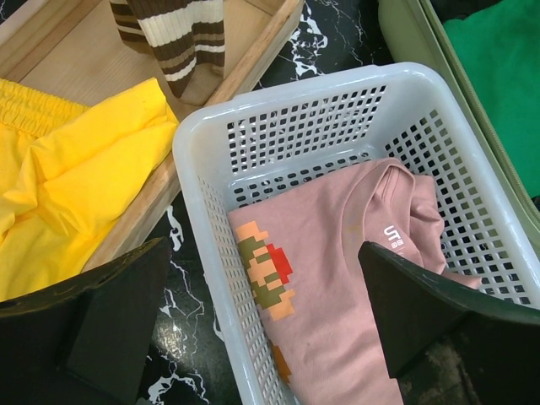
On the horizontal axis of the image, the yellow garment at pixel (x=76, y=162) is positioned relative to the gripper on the left.
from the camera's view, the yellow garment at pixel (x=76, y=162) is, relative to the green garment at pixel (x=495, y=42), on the left.
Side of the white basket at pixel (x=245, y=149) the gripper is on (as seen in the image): right
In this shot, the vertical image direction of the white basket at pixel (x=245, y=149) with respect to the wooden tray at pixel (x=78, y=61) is down.
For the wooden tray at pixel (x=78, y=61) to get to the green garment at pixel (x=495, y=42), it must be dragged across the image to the right.
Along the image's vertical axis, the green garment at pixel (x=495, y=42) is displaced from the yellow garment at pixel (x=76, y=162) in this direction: up.
